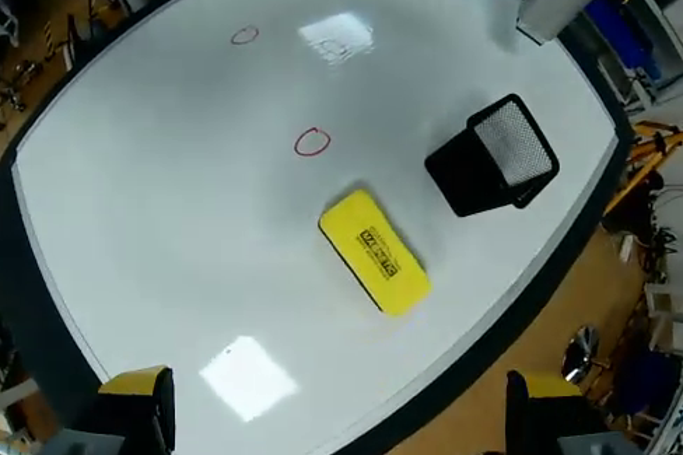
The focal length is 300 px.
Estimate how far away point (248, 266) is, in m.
0.262
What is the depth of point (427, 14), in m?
0.300
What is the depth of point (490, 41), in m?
0.311
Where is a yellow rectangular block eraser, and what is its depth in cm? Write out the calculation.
Pixel: (356, 226)
Endpoints: (337, 202), (412, 304)
Span in the image = sqrt((412 - 337)**2 + (304 - 202)**2) = 127 px
True span ~ 11.0 cm
Distance from the camera = focal length * true span / span in the image = 300 * 11.0 / 127 = 26.0 cm
